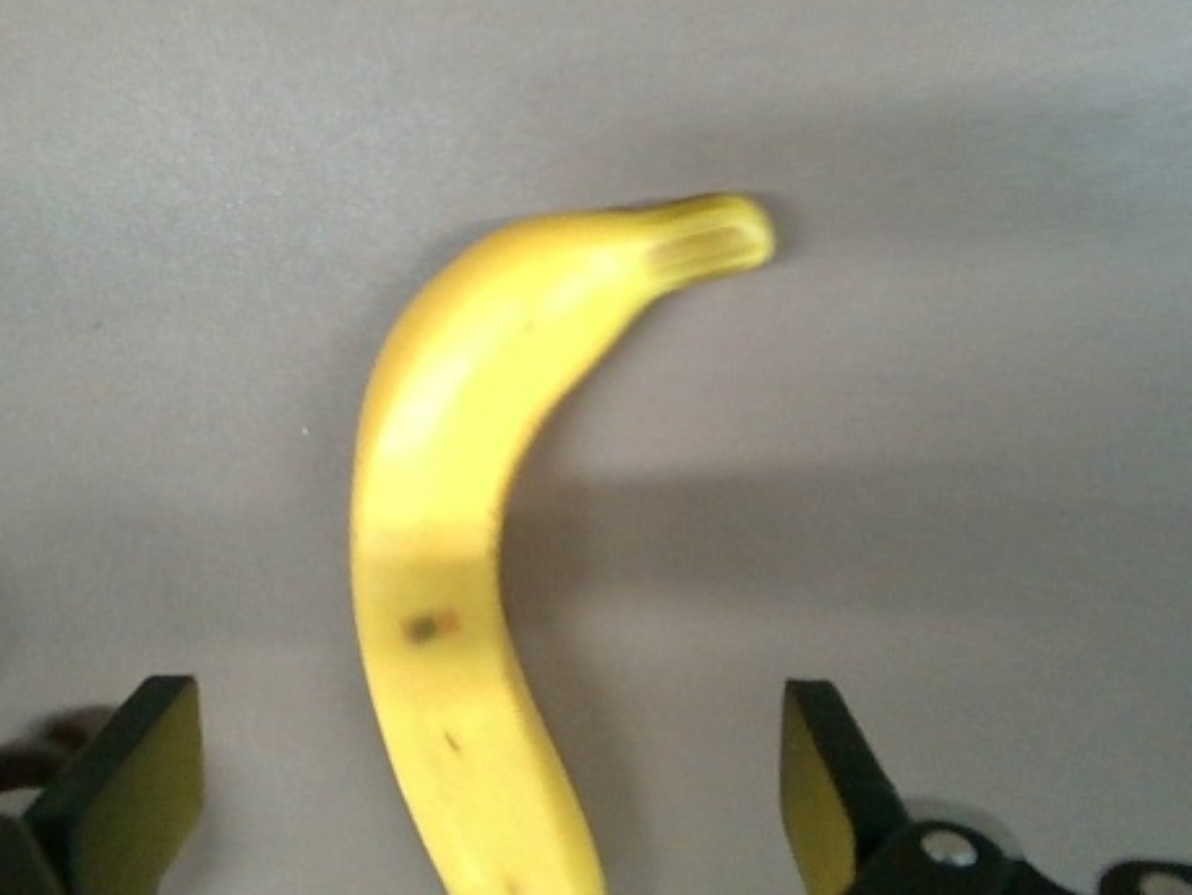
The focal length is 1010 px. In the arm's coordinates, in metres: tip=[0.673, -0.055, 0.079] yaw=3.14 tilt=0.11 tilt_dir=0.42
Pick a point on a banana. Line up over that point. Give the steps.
Banana: at (470, 554)
Spot straight below the gripper: (545, 560)
Error right in the image ≈ -0.012 m
Error up in the image ≈ 0.013 m
Image right, in the arm's axes = (cos(yaw), sin(yaw)) = (cos(3.14), sin(3.14)) = (-1.000, 0.002)
Image up, in the arm's axes = (-sin(yaw), cos(yaw)) = (-0.002, -1.000)
Move = error right * image right + error up * image up = -0.012 * (-1.000, 0.002) + 0.013 * (-0.002, -1.000) = (0.012, -0.013) m
New position = tip + move = (0.673, -0.055) + (0.012, -0.013) = (0.685, -0.068) m
Length of the move = sqrt(0.012^2 + (-0.013)^2) = 0.018 m
Lined up already (within 0.02 m)? 0.018 < 0.02, so yes
